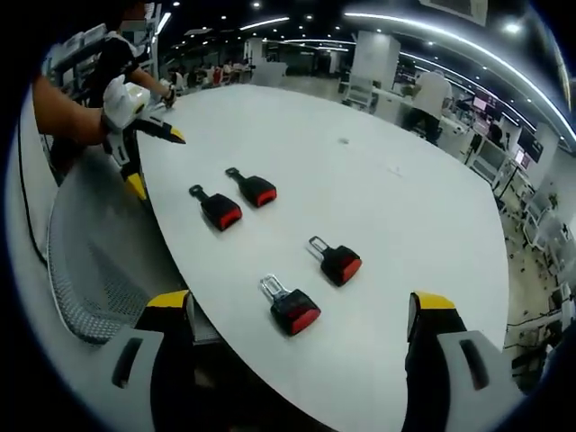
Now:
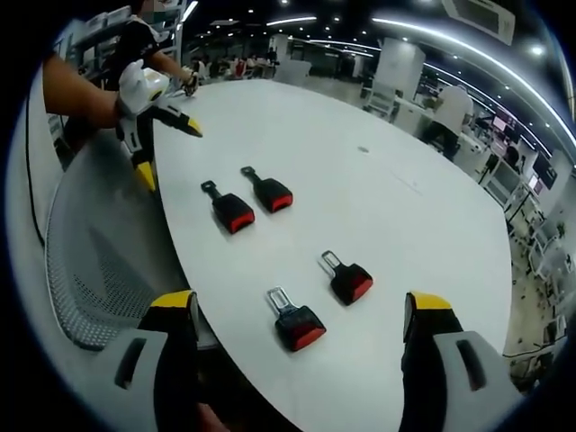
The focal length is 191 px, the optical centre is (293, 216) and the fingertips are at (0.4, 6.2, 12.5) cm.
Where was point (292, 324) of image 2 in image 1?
[287, 309]
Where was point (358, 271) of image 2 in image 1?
[346, 252]
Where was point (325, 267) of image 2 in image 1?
[313, 252]
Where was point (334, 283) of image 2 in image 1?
[324, 266]
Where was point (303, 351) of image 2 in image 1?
[301, 334]
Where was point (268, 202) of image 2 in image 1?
[254, 198]
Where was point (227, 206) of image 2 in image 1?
[215, 206]
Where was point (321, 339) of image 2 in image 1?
[317, 321]
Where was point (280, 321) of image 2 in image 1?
[275, 307]
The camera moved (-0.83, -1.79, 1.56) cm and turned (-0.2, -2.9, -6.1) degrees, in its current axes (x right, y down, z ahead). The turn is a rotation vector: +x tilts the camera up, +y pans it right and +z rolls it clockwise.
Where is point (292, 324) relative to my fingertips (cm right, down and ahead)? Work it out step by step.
Match in image 1: (287, 309)
Lens distortion: too large to triangulate
Depth ≈ 20.5 cm
Right of the camera ≈ -0.1 cm
Down from the camera ≈ 13.2 cm
Offset = (right, down, depth) - fingertips = (-0.1, 13.2, 20.5) - (0.4, 6.2, 12.5) = (-0.5, 7.0, 8.0) cm
Between the fingers? no
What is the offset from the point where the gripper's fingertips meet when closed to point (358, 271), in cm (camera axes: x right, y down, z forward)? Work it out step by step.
Match in image 1: (346, 252)
Lens distortion: too large to triangulate
Depth ≈ 26.4 cm
Right of the camera ≈ 9.6 cm
Down from the camera ≈ 8.2 cm
Offset = (right, down, depth) - fingertips = (9.6, 8.2, 26.4) - (0.4, 6.2, 12.5) = (9.2, 2.0, 13.9) cm
Between the fingers? no
